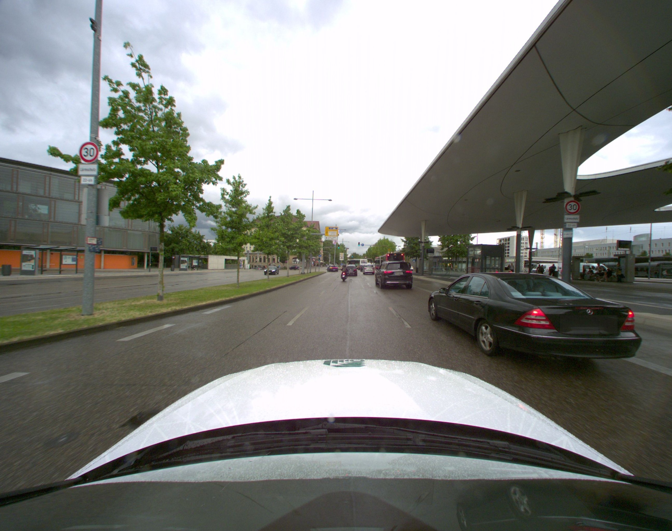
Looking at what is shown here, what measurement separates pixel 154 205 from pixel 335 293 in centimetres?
887

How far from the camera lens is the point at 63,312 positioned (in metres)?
7.38

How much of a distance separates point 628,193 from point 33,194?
6371 centimetres

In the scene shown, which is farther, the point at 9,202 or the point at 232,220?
the point at 9,202

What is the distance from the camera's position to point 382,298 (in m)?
11.8

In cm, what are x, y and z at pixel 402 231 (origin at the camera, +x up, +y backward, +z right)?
(552, -4396, 1080)

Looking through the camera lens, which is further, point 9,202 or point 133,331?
point 9,202

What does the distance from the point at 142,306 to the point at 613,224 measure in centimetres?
4580

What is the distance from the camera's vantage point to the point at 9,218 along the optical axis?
1265 inches

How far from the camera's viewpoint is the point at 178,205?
920cm

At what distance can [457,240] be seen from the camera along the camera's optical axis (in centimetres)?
5988

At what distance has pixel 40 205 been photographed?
33588 millimetres

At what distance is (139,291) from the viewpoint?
14.9 metres

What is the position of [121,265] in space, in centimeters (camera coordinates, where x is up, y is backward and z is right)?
(-21, -4111, -3582)

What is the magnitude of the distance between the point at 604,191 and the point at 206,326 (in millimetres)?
27170

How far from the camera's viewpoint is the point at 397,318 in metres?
7.22

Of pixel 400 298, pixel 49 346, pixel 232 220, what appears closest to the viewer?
pixel 49 346

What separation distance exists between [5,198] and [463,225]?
195 feet

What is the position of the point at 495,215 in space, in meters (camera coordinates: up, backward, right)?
(5.33, -27.98, 17.27)

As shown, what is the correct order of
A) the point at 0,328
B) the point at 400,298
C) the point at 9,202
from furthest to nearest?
the point at 9,202 > the point at 400,298 > the point at 0,328

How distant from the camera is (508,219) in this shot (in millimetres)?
29778

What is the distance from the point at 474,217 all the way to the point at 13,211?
57.6 m

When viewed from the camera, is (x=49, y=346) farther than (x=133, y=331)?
No
